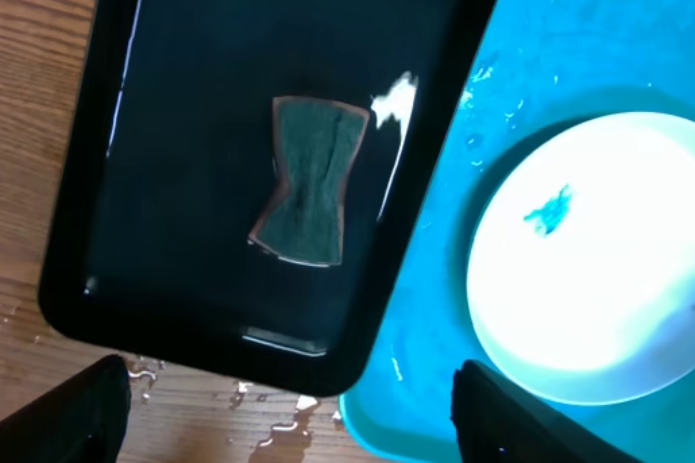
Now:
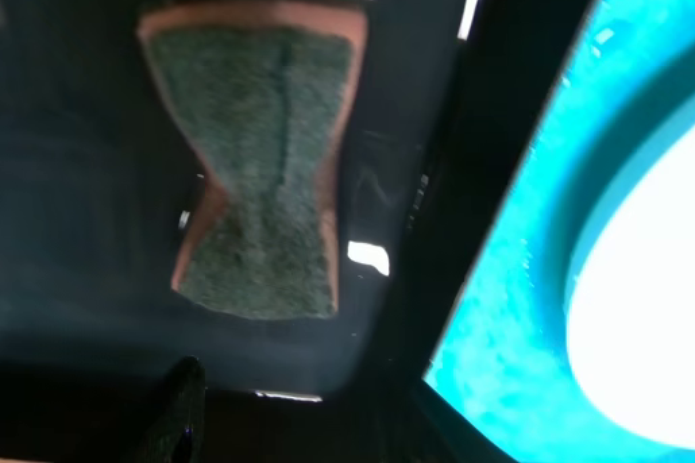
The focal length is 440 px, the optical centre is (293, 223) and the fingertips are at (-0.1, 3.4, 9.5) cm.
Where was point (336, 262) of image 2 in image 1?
[343, 235]
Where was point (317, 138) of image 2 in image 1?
[343, 160]
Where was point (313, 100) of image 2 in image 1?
[346, 139]
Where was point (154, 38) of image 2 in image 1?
[280, 104]
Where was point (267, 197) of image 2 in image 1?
[318, 184]
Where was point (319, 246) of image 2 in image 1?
[336, 221]
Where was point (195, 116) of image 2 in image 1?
[291, 139]
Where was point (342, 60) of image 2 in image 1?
[360, 124]
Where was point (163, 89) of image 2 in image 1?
[277, 126]
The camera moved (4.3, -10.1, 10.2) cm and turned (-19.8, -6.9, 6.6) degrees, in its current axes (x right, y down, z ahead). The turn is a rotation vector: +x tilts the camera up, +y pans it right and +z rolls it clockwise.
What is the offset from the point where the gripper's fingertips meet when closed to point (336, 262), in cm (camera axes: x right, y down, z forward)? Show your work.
Same point in image 1: (343, 235)
Lens distortion: small
With the camera's turn undone = (343, 235) rotated by (19.8, 6.9, -6.6) degrees = (394, 67)
Shift in y = 67 - 262 = -195 px
Pixels from centre = 67 - 223 = -156 px
Depth = (focal length × move down - pixels from centre × move ahead) / shift = (440 × (-10.1) - (-156) × 10.2) / (-195) = (-4444 - (-1591.2)) / (-195) = -2852.8 / (-195) = 14.6 cm
Right of the camera = (x - centre x) × depth / focal length = (336 - 293) × 14.6 / 440 = 1.4 cm
Down from the camera = (y - centre y) × depth / focal length = (262 - 223) × 14.6 / 440 = 1.3 cm
From the fingertips = (right, down, depth) - fingertips = (1.4, 1.3, 14.6) - (-0.1, 3.4, 9.5) = (1.5, -2.1, 5.1) cm
Would closing now pinch that exact spot? no
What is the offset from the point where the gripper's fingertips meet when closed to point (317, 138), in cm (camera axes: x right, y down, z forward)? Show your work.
Same point in image 1: (343, 160)
Lens distortion: small
With the camera's turn undone = (343, 160) rotated by (19.8, 6.9, -6.6) degrees = (389, -24)
Shift in y = -24 - 138 = -162 px
Pixels from centre = -24 - 223 = -247 px
Depth = (focal length × move down - pixels from centre × move ahead) / shift = (440 × (-10.1) - (-247) × 10.2) / (-162) = (-4444 - (-2519.4)) / (-162) = -1924.6 / (-162) = 11.9 cm
Right of the camera = (x - centre x) × depth / focal length = (317 - 293) × 11.9 / 440 = 0.6 cm
Down from the camera = (y - centre y) × depth / focal length = (138 - 223) × 11.9 / 440 = -2.3 cm
From the fingertips = (right, down, depth) - fingertips = (0.6, -2.3, 11.9) - (-0.1, 3.4, 9.5) = (0.7, -5.7, 2.4) cm
Would closing now pinch that exact spot? no
